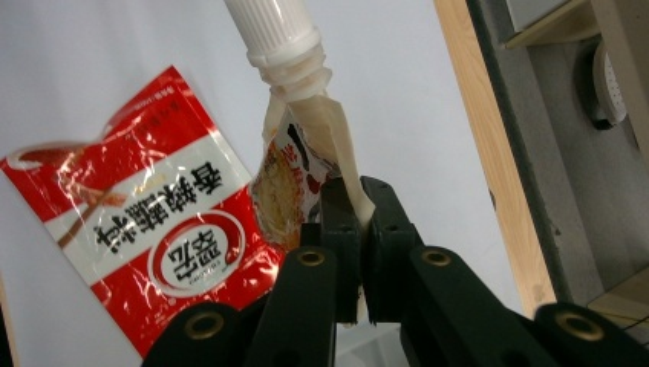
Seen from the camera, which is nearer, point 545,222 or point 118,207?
point 118,207

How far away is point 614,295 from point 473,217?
1432mm

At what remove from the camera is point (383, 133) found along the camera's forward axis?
1.268ft

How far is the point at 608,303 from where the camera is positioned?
1.310 metres

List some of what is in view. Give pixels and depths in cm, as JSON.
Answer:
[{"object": "white ribbed cap", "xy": [273, 28], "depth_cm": 8.0}]

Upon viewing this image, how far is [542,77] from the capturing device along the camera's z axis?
1.461 meters

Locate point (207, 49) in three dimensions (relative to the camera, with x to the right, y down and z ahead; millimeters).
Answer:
(-115, -132, 327)

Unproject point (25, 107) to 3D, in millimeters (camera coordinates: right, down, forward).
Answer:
(-239, -60, 265)

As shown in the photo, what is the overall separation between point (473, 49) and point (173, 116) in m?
0.431

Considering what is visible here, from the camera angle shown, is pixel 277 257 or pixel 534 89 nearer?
pixel 277 257

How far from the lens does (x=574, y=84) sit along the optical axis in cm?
153.2

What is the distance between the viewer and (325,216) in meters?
0.085

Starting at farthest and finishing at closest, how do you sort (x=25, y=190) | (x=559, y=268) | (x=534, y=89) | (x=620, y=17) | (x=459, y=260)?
1. (x=534, y=89)
2. (x=559, y=268)
3. (x=620, y=17)
4. (x=25, y=190)
5. (x=459, y=260)

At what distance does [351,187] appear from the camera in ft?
0.290

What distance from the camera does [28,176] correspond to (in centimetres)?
24.4

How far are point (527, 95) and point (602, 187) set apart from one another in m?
0.560

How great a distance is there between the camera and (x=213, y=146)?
0.307m

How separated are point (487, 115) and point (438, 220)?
0.195 metres
